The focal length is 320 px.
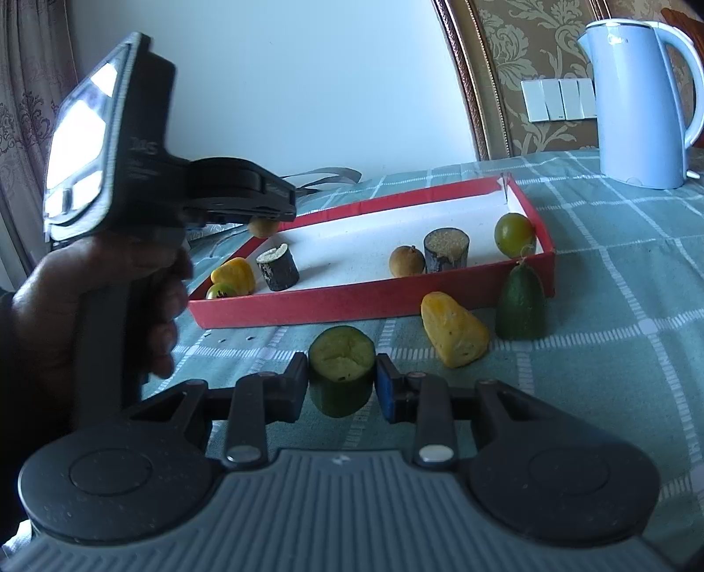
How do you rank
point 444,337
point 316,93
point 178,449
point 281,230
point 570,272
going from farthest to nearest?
1. point 316,93
2. point 281,230
3. point 570,272
4. point 444,337
5. point 178,449

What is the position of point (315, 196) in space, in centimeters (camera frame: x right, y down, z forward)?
(-4.8, -17.1, 65.2)

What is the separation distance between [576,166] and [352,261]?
0.39m

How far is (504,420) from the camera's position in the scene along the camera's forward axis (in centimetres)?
6.3

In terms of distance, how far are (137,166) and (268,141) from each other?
0.80 meters

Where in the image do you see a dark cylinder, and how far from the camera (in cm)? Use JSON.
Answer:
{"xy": [278, 268], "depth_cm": 31.0}

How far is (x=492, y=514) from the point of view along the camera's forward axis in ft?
0.12

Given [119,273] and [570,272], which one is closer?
[119,273]

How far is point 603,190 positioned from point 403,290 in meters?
0.33

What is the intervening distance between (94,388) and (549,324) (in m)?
0.24

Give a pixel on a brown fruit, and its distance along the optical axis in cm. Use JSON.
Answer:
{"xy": [405, 261], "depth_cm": 25.4}

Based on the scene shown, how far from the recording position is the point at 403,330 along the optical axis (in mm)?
220

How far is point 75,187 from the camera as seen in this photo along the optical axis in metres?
0.10

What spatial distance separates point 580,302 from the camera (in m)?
0.18

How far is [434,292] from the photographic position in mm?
190

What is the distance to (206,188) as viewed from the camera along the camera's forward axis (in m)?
0.14

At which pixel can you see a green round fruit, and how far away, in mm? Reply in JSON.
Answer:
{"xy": [514, 235], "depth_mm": 226}

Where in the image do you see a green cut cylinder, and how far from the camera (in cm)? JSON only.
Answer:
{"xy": [341, 374], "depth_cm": 12.4}

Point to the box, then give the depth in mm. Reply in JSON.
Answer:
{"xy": [374, 303], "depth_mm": 227}

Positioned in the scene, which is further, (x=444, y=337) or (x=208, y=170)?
(x=444, y=337)

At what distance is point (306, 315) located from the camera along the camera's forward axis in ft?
0.82

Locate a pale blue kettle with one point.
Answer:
[642, 97]

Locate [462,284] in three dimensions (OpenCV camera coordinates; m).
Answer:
(0.077, 0.003, 0.197)
